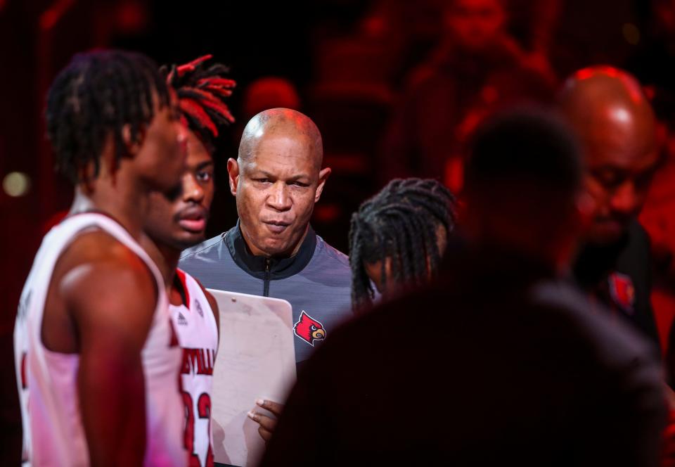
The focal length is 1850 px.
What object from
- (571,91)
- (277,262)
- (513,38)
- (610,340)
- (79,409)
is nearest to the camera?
(610,340)

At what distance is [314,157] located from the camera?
725cm

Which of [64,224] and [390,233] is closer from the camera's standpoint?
[64,224]

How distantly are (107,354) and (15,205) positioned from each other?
962 cm

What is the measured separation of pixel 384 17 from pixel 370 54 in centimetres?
118

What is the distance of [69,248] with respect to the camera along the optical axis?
4.22 m

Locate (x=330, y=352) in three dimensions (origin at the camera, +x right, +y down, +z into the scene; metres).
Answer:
(-0.01, 0.22, 3.48)

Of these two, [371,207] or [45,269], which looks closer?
[45,269]

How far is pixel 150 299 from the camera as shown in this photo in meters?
4.18

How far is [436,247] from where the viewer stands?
547 centimetres

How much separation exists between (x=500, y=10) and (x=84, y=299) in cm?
846

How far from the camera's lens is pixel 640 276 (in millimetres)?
5809

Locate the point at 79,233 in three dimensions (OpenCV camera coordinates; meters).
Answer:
(-0.59, 0.00, 4.27)

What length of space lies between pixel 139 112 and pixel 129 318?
2.04ft

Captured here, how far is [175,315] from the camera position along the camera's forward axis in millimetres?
5246

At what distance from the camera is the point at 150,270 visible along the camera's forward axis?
4297 mm

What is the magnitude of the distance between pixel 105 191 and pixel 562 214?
136 cm

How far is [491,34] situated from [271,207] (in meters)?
5.20

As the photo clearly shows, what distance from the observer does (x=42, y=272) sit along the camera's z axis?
4.27 meters

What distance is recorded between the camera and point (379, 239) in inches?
212

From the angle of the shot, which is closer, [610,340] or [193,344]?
[610,340]

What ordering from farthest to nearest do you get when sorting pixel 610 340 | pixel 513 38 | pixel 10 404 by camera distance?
pixel 513 38 → pixel 10 404 → pixel 610 340

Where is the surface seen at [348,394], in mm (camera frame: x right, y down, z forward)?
(20, 298, 3434)
